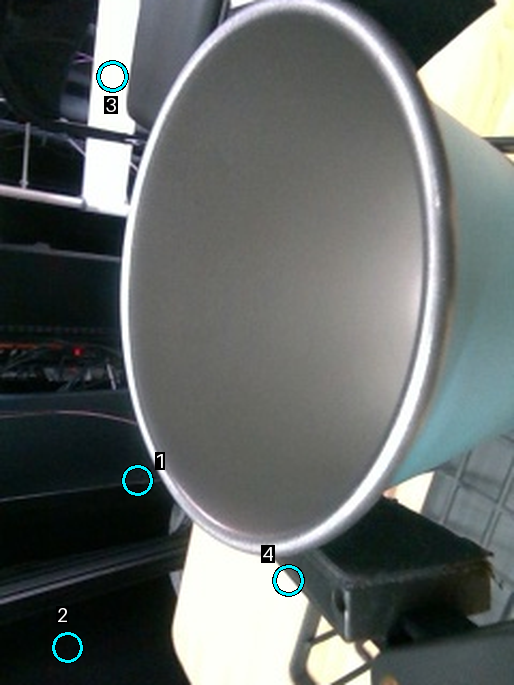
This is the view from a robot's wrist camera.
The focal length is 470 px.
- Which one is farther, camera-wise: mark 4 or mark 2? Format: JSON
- {"result": "mark 2"}
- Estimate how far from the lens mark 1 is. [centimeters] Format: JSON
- {"result_cm": 136.8}
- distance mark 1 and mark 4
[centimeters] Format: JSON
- {"result_cm": 109.1}
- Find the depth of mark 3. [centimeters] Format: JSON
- {"result_cm": 151.4}
